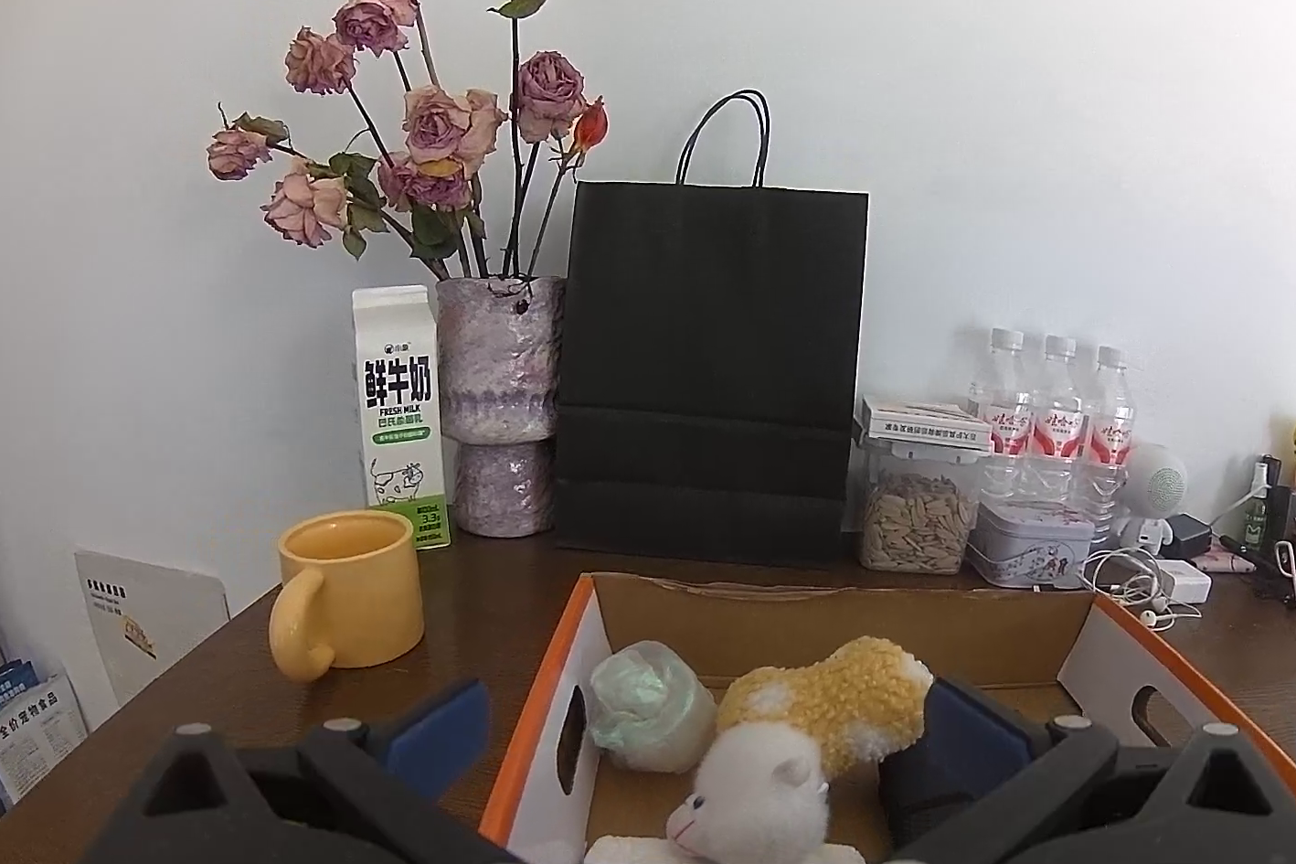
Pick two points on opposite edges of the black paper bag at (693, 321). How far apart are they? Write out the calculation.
Physical size ~ 24.7 cm
Opposite edges: (565, 311), (857, 335)
Apparent size = sqrt((857 - 565)**2 + (335 - 311)**2) = 293 px
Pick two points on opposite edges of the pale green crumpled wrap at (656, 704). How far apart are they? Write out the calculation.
Physical size ~ 5.4 cm
Opposite edges: (608, 753), (691, 669)
Apparent size = sqrt((691 - 608)**2 + (753 - 669)**2) = 118 px
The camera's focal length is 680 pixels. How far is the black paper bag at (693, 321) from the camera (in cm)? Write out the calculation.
Distance from the camera = focal length * physical size / apparent size = 680 * 24.7 / 293 = 57.3 cm
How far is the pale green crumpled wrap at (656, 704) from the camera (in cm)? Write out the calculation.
Distance from the camera = focal length * physical size / apparent size = 680 * 5.4 / 118 = 31.1 cm
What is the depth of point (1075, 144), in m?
0.565
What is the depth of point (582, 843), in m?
0.269
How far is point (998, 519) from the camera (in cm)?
57.6
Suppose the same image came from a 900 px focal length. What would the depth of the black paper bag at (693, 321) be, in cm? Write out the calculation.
Distance from the camera = focal length * physical size / apparent size = 900 * 24.7 / 293 = 75.9 cm
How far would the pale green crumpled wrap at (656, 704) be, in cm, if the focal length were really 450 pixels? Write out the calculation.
Distance from the camera = focal length * physical size / apparent size = 450 * 5.4 / 118 = 20.6 cm
